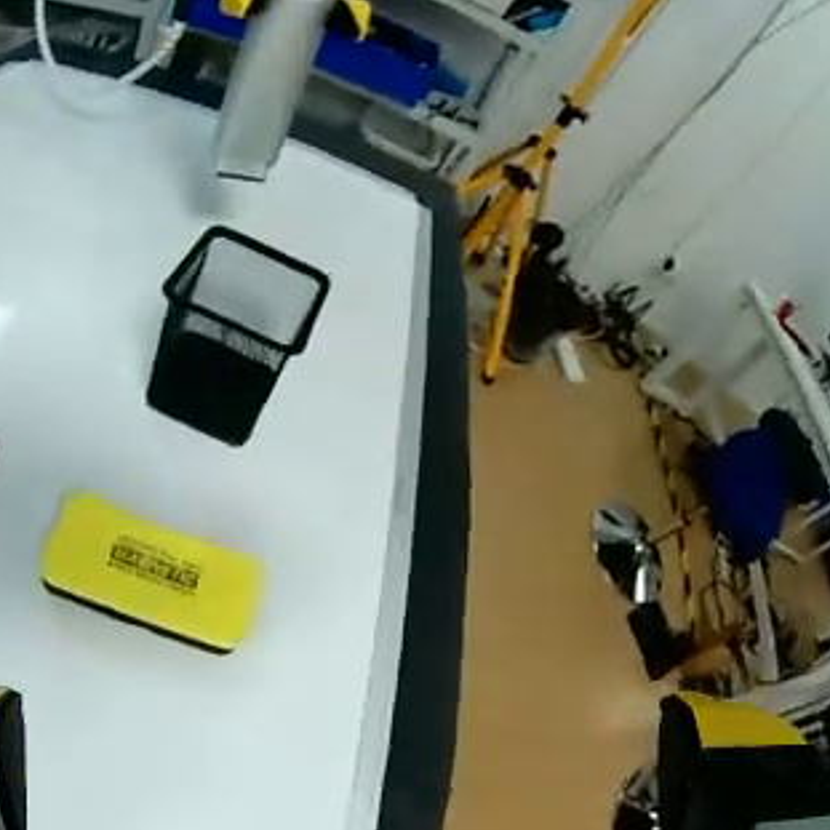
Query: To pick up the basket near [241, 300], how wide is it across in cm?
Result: 6.6 centimeters.
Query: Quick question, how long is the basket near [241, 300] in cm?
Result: 11.5 centimeters.
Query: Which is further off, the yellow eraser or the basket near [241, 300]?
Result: The basket.
